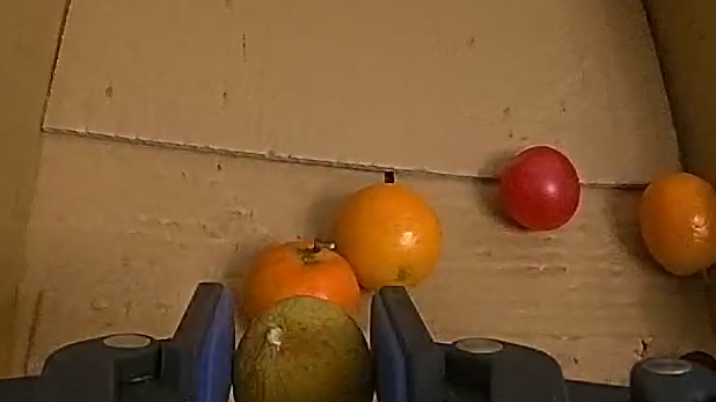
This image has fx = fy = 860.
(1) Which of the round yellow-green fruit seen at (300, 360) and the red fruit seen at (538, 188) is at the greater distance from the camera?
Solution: red fruit
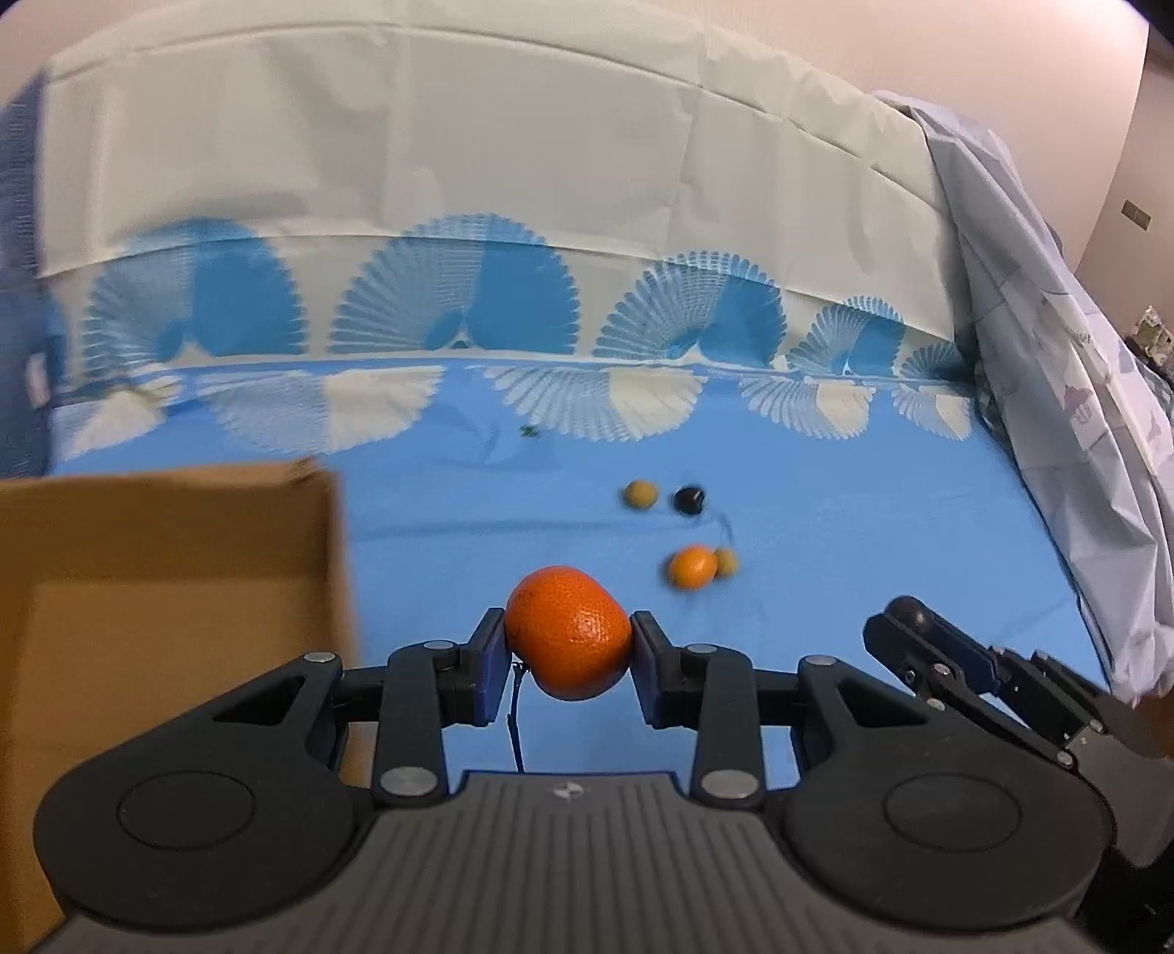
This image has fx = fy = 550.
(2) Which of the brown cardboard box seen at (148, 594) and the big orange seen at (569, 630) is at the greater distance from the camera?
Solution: brown cardboard box
